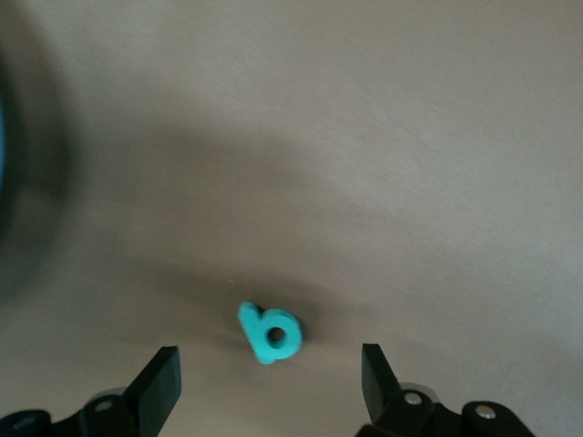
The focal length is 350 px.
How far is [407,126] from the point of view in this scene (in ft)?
0.54

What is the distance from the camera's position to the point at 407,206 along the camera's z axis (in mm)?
171

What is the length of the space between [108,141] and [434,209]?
0.16 meters

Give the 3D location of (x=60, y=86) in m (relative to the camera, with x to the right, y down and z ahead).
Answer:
(-0.102, -0.059, 0.152)

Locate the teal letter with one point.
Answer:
[271,333]

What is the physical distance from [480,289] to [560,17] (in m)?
0.13

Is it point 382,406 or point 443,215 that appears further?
point 443,215

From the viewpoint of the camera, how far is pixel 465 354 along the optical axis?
0.19 meters

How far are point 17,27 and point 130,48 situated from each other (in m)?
0.05

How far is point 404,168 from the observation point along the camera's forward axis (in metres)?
0.17

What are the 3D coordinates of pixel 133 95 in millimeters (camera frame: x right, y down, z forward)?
(-71, -56, 155)

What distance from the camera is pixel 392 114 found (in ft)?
0.53

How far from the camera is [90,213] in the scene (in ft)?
0.54

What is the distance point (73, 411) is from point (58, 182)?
4.70 inches

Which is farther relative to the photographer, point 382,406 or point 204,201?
point 204,201

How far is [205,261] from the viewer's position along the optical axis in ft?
0.56

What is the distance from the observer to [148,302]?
0.17 meters
